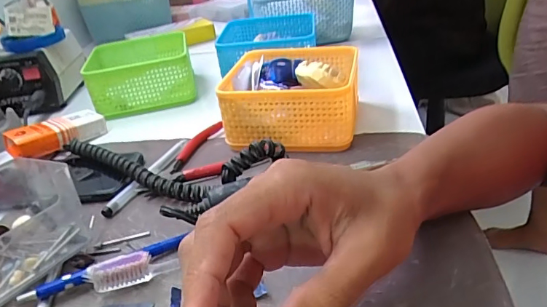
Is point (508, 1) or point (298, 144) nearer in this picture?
point (298, 144)

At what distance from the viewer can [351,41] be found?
71.2 cm

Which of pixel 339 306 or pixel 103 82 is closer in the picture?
pixel 339 306

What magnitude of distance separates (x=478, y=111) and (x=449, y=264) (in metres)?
0.14

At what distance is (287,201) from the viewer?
18.7 centimetres

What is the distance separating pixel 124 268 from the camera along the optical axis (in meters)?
0.28

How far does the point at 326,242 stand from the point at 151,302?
14.2 cm

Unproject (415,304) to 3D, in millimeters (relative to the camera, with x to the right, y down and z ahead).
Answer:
(84, 89, 255)

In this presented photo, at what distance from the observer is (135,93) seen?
0.54 meters

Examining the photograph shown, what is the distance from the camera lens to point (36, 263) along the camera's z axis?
0.977 feet

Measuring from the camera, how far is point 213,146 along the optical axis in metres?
0.46

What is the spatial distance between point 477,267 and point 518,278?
3.779 ft

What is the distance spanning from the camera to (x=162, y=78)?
1.758 feet

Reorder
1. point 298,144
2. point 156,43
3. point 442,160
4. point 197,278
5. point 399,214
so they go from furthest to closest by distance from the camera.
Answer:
point 156,43, point 298,144, point 442,160, point 399,214, point 197,278

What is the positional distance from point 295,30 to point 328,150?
0.939 feet

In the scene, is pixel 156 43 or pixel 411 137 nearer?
pixel 411 137

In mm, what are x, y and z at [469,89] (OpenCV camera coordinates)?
(597, -196, 1325)

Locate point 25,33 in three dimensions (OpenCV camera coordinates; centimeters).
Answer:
(-31.1, -15.0, 55.3)

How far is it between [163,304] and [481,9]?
4.074 feet

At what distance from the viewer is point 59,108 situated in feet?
1.92

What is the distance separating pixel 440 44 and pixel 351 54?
2.876 feet

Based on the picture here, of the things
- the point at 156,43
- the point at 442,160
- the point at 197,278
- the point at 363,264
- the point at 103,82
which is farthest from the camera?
the point at 156,43

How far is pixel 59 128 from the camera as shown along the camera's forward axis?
0.48 metres
